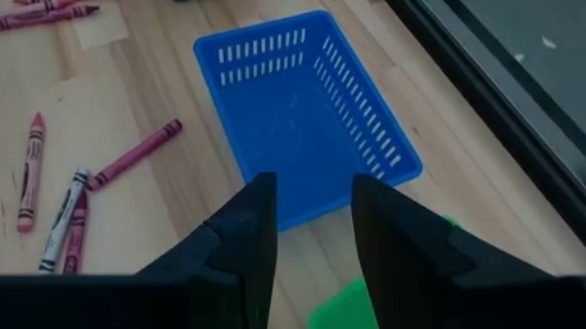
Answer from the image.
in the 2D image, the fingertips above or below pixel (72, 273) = above
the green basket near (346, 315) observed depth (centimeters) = 23.0
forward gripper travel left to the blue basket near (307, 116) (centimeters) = 23.3
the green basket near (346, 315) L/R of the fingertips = right
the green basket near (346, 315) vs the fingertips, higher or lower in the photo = lower
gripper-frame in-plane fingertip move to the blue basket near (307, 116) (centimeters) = 1.3 right, 6.6 down
